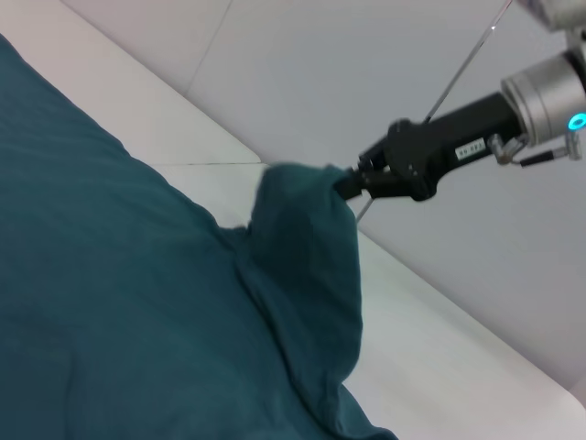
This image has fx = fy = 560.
Operator: Can you tell how far point x=19, y=118 is from the camera?
a. 556mm b. 344mm c. 899mm
Robot: a
Operator: In this picture, how far from the camera is point x=147, y=165?
a. 622mm b. 2686mm c. 1293mm d. 300mm
Robot: a
Operator: Between point x=147, y=165 and point x=76, y=221, what's the distance?
a. 335mm b. 179mm c. 51mm d. 95mm
Robot: b
Operator: Roughly how far is point x=219, y=116 from point x=245, y=261 in the actual scene?
a. 1621mm b. 3049mm c. 458mm d. 862mm
Robot: c
